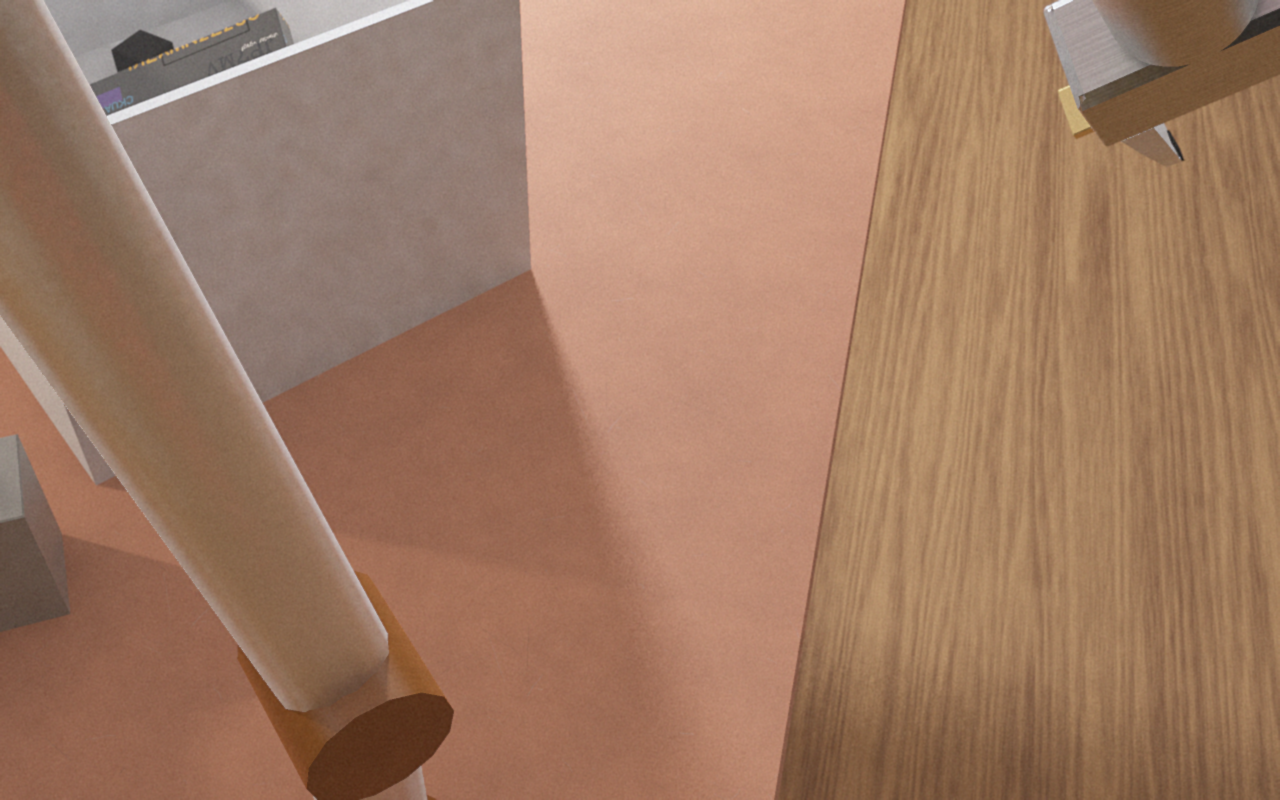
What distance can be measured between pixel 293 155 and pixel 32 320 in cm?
44.9

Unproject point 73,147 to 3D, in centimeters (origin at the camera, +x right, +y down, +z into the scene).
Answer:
(-11.9, -5.3, 30.3)

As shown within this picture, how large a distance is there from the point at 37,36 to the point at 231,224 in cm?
48.4

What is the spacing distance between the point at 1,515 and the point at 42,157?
44.9 centimetres

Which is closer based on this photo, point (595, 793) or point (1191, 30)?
point (1191, 30)

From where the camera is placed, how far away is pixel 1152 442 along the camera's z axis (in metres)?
1.82

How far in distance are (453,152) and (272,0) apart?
332mm

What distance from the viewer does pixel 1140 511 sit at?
174.3 cm

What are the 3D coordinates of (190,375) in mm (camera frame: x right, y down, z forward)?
(-112, -6, 361)

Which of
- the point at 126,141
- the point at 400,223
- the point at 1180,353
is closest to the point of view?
the point at 126,141

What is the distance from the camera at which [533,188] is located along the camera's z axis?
3.279 ft

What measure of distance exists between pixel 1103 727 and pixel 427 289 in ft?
3.26

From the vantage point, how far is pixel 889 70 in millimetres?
1104

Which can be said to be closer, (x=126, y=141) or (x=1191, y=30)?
(x=1191, y=30)

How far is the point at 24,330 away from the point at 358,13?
67.5 cm

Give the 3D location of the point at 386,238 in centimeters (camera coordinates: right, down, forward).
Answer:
(-14.8, -9.4, 84.3)

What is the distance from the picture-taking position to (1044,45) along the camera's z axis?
2405mm

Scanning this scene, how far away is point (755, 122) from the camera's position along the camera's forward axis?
105.6 cm

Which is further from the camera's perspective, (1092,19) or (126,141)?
(126,141)

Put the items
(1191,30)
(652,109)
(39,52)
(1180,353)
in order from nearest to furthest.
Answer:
(39,52) < (1191,30) < (652,109) < (1180,353)

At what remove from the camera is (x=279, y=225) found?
30.90 inches

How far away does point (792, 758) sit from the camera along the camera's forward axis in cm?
150.9

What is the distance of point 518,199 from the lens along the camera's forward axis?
895 mm
